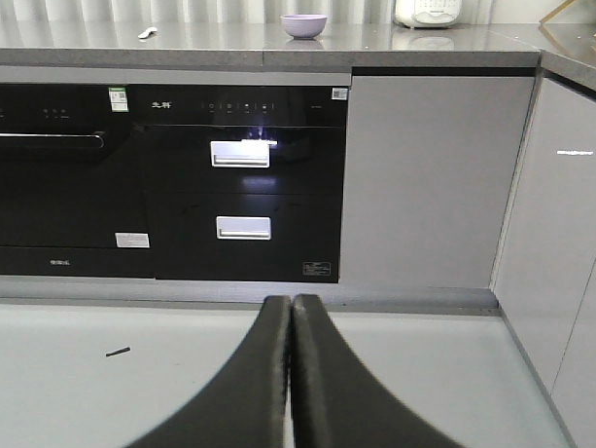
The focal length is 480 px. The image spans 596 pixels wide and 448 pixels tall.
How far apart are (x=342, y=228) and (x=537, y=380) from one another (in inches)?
25.41

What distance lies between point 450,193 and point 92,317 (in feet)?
3.846

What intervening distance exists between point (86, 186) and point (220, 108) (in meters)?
0.471

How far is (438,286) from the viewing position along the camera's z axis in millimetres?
1536

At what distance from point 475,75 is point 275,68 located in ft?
1.648

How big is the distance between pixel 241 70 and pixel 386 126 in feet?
1.333

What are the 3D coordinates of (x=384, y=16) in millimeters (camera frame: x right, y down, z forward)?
(316, -760, 1759)

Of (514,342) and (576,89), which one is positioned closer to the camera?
(576,89)

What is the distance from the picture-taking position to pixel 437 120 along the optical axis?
4.166ft

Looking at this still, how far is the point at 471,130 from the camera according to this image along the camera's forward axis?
1.280 m

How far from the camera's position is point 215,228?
1464 millimetres

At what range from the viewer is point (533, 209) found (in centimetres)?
122.8

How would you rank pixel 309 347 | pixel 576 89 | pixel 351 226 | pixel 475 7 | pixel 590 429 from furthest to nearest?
1. pixel 475 7
2. pixel 351 226
3. pixel 576 89
4. pixel 590 429
5. pixel 309 347

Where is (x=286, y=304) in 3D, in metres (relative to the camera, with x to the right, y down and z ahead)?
(-0.003, 0.018, 0.111)

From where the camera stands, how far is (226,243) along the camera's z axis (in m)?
1.492

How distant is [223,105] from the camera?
4.196 feet

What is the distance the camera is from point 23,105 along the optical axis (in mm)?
1298

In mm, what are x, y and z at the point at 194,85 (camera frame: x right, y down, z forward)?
(-270, -363, 1255)

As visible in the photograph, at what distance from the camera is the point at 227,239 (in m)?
1.482

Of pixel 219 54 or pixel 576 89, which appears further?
pixel 219 54

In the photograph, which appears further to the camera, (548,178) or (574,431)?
(548,178)

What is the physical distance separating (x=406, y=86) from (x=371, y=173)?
10.01 inches

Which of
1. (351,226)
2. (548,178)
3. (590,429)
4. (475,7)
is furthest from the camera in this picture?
(475,7)
